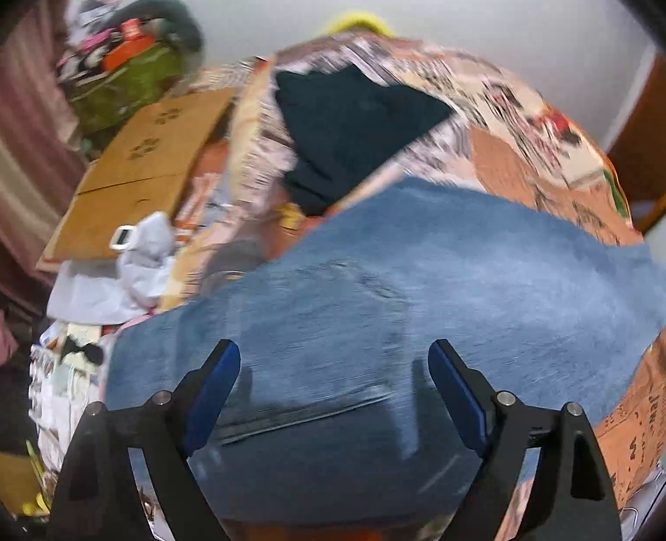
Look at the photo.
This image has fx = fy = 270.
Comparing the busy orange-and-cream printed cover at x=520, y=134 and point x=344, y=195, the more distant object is the busy orange-and-cream printed cover at x=520, y=134.
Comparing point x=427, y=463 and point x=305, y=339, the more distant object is point x=305, y=339.
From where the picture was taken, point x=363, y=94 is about 412mm away.
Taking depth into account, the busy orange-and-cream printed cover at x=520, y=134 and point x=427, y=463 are 590mm apart.
